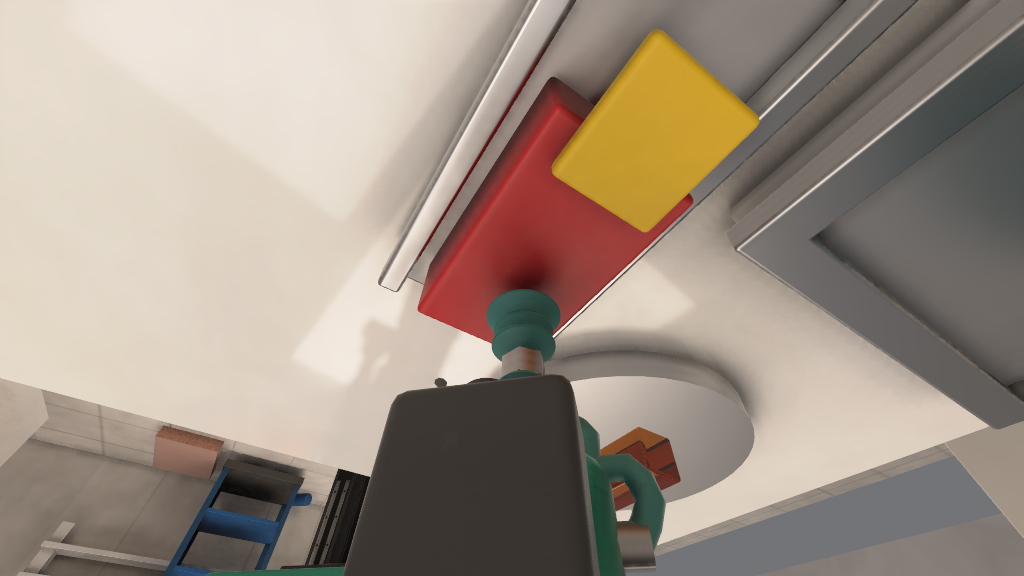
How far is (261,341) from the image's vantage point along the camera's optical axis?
0.232 meters

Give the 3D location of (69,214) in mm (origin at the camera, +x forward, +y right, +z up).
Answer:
(178, -197, 33)

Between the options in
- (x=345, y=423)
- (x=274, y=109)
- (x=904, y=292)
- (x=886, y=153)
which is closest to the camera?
(x=886, y=153)

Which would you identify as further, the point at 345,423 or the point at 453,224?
the point at 345,423

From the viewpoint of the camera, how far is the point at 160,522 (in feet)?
7.145

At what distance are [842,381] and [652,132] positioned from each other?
0.242 meters

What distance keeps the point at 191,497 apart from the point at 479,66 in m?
3.126

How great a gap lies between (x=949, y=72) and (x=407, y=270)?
0.593 ft

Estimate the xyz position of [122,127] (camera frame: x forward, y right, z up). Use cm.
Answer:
(15.2, -14.8, 6.1)

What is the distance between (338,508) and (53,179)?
3.410ft

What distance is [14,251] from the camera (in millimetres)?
192

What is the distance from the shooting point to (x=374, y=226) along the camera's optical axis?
0.586 ft

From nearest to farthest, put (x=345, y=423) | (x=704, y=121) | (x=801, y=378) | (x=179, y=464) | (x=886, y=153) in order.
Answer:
(x=704, y=121)
(x=886, y=153)
(x=801, y=378)
(x=345, y=423)
(x=179, y=464)

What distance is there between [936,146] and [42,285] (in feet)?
1.262

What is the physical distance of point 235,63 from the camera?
0.137 metres

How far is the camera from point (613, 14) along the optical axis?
0.378ft

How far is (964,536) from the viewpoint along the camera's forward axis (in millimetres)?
2564

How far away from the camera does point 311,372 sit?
0.822ft

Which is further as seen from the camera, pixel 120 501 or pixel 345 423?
pixel 120 501

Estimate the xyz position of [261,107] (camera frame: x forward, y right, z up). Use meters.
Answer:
(0.146, -0.091, 0.066)

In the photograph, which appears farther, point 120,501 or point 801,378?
point 120,501

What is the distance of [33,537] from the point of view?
1.913 metres

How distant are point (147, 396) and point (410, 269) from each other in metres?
0.247
